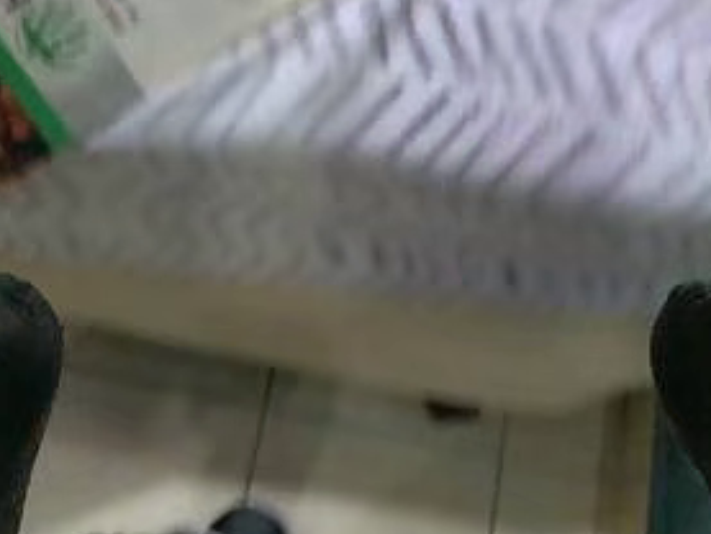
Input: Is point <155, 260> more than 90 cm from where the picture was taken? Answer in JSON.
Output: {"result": false}
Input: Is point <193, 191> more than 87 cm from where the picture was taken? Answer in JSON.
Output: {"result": false}
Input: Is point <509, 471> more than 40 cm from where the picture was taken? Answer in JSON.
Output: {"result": true}
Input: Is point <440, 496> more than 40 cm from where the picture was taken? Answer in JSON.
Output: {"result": true}
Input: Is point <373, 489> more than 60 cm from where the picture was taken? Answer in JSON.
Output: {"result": true}
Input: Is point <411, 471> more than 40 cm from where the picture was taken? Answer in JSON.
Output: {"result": true}
